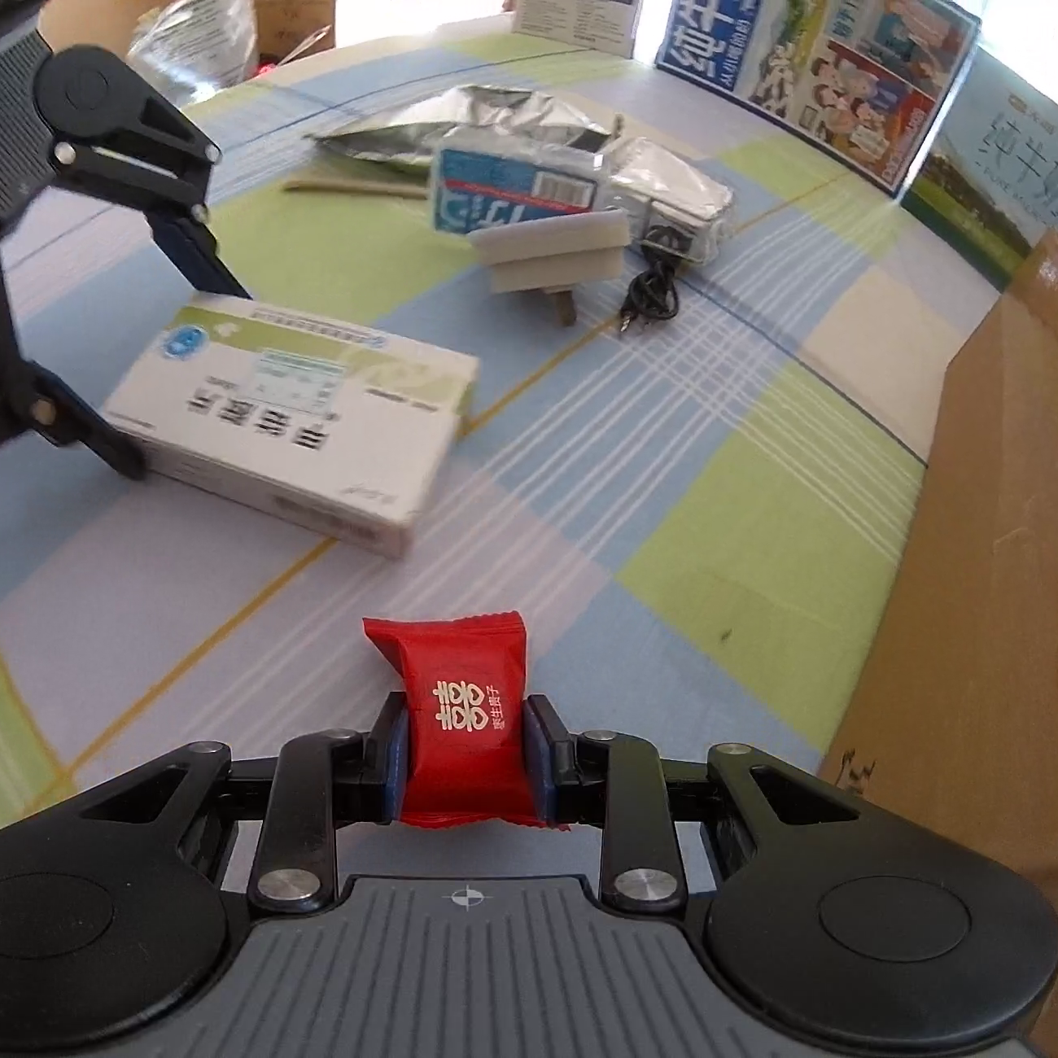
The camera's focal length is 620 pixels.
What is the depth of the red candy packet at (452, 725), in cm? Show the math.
Real size ≈ 4.2 cm
Endpoints: (444, 621), (461, 824)
Apparent size = √((461 - 444)² + (824 - 621)²) = 204 px
Distance from the camera = focal length × real size / apparent size = 620 × 4.2 / 204 = 12.8 cm
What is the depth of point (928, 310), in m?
0.298
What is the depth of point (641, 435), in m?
0.224
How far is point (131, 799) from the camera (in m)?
0.070
